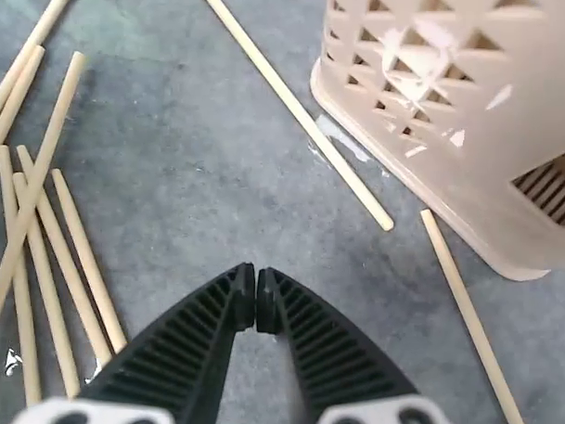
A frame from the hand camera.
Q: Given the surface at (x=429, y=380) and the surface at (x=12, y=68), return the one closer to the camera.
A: the surface at (x=429, y=380)
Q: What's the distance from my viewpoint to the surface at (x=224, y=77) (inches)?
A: 8.3 inches
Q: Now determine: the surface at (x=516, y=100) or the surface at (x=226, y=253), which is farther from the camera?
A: the surface at (x=226, y=253)
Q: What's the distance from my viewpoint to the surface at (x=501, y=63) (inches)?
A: 4.0 inches
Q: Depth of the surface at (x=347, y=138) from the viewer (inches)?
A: 8.0 inches
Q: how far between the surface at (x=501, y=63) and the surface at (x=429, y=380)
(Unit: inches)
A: 5.3 inches
